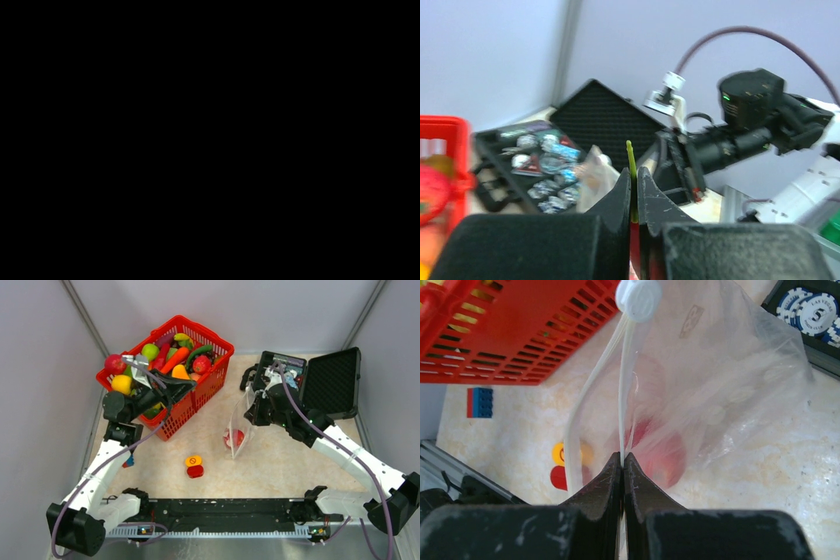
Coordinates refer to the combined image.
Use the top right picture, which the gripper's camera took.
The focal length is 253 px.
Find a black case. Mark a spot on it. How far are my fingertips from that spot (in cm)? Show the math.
Where the fingertips would meet: pixel (636, 172), depth ≈ 14.9 cm
Black case: pixel (601, 113), depth ≈ 77.8 cm
Ahead = object depth - fingertip depth = 77.8 - 14.9 = 62.9 cm
Right of the fingertips ≈ -10.9 cm
Down from the fingertips ≈ -9.9 cm
Distance = √(ahead² + right² + down²) = √(62.9² + (-10.9)² + (-9.9)²) = 64.6 cm
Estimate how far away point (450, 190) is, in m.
0.273
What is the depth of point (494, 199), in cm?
54.0
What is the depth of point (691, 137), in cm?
34.4
